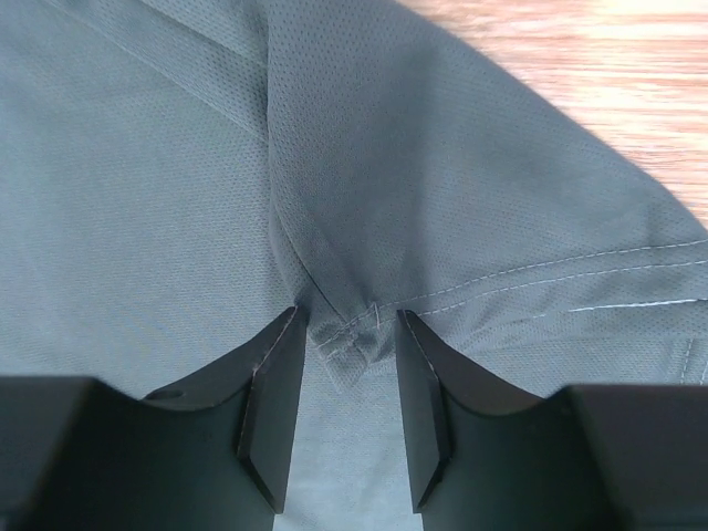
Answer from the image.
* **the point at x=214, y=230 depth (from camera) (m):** 0.148
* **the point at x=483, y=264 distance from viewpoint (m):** 0.145
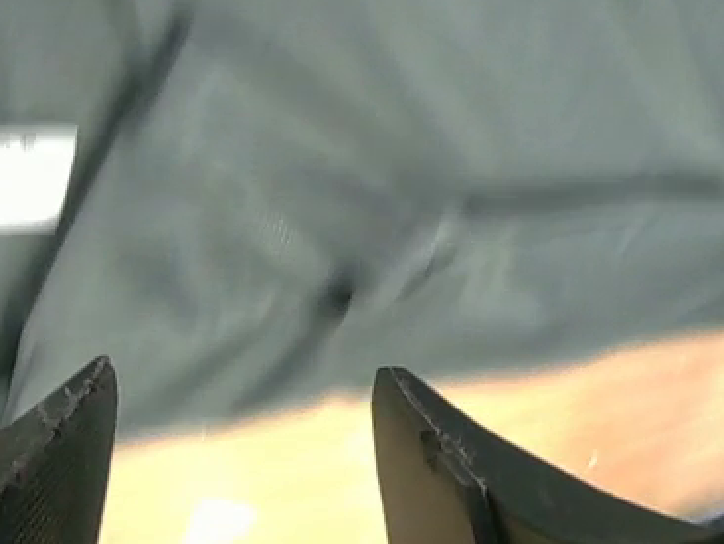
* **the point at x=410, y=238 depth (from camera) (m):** 0.324
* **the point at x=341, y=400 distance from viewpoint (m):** 0.350
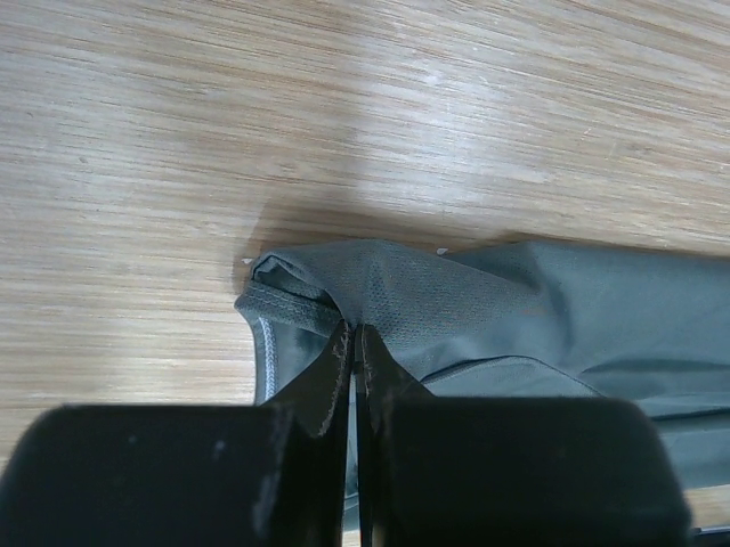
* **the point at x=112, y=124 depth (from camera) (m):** 0.142
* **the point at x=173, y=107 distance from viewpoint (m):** 0.142
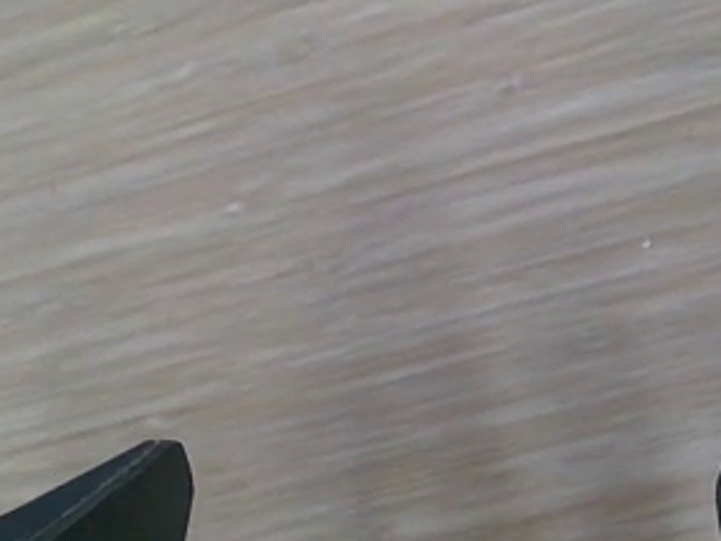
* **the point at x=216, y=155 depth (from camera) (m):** 0.265
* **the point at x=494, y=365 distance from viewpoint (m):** 0.232
